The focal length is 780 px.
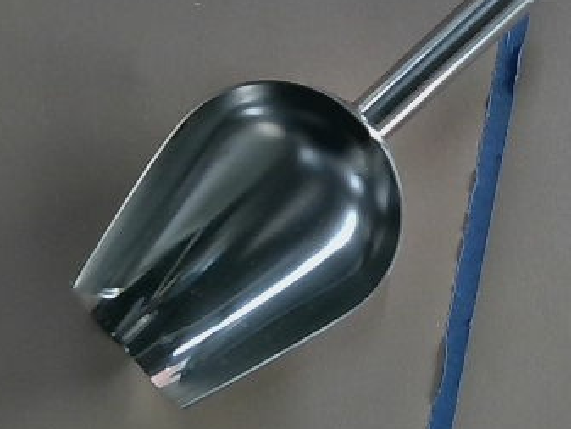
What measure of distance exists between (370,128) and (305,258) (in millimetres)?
60

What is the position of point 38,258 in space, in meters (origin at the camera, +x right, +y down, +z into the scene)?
(-0.107, 0.019, 0.350)

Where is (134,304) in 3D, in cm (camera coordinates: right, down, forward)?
(-6.2, 3.7, 32.8)

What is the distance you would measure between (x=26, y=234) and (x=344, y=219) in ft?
0.469

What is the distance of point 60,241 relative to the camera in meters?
0.349

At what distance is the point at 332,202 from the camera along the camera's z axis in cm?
30.4

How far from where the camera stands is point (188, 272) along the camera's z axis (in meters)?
0.318

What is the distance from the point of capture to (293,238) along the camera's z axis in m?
0.308

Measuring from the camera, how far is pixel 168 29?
1.101 ft

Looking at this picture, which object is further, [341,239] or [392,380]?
[392,380]

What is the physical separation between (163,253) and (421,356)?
0.117m

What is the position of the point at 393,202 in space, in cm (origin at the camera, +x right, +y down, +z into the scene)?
(4.0, -0.4, 28.9)

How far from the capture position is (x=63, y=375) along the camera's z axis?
35.3 centimetres

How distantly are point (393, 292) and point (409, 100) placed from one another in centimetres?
9.0

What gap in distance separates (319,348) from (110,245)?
0.097m

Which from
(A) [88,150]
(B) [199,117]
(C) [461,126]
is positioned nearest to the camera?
(B) [199,117]

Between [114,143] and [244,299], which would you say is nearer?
[244,299]

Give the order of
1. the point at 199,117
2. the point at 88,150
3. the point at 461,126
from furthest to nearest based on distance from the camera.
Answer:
1. the point at 88,150
2. the point at 461,126
3. the point at 199,117

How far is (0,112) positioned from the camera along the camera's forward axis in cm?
34.7

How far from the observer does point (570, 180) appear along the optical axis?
1.046 ft

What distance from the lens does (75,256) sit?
1.143 ft

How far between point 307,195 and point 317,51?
0.216 feet
